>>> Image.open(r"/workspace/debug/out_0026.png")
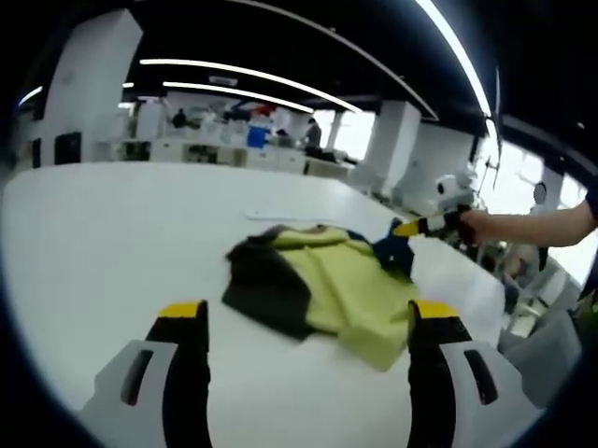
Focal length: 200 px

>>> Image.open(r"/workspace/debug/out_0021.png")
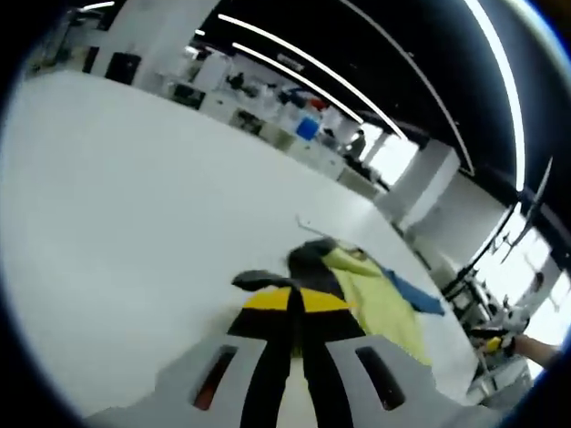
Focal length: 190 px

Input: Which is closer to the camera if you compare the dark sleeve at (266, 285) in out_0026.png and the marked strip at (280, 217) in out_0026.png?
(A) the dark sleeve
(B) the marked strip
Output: (A) the dark sleeve
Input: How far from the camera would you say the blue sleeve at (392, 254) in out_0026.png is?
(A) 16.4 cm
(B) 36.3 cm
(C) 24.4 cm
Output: (B) 36.3 cm
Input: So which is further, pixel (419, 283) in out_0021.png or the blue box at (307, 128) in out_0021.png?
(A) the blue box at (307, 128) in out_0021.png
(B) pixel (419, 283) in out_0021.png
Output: (A) the blue box at (307, 128) in out_0021.png
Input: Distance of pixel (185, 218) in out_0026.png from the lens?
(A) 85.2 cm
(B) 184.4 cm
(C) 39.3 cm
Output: (C) 39.3 cm
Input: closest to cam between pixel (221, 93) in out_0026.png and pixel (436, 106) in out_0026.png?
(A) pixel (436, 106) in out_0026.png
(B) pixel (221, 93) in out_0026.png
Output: (A) pixel (436, 106) in out_0026.png
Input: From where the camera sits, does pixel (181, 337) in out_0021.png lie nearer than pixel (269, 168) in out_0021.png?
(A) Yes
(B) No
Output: (A) Yes
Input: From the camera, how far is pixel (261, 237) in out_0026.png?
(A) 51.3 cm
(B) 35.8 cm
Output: (B) 35.8 cm
